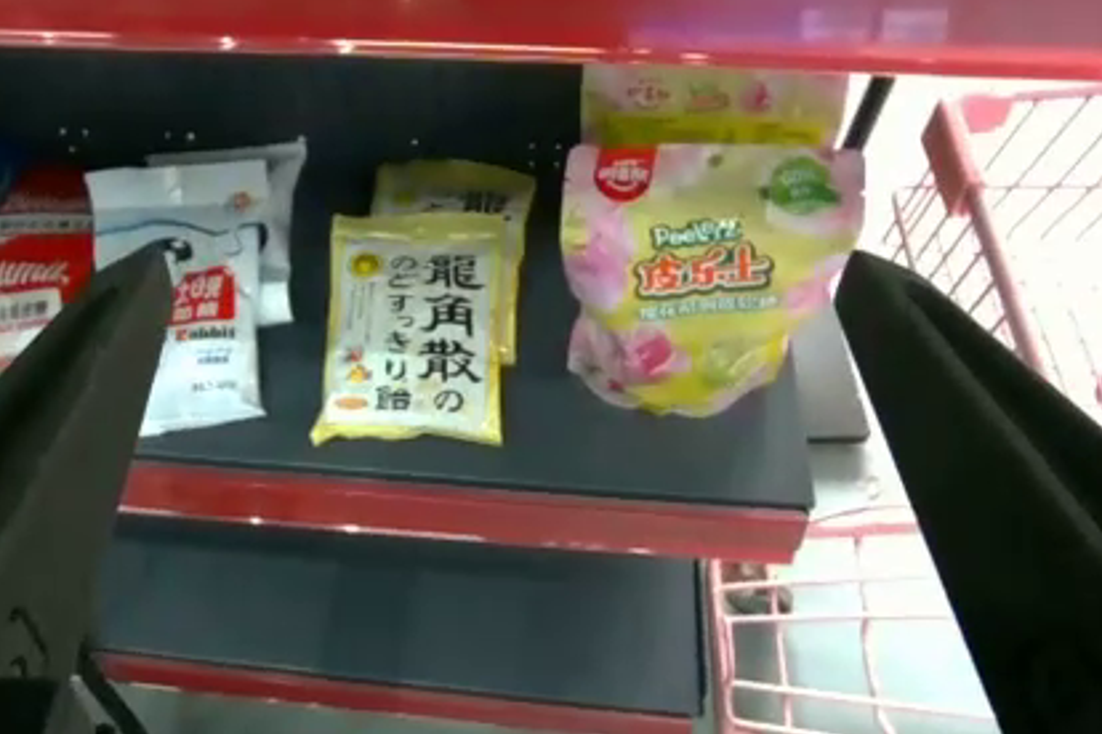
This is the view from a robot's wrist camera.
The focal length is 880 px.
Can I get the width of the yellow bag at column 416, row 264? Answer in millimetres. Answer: 120 millimetres wide.
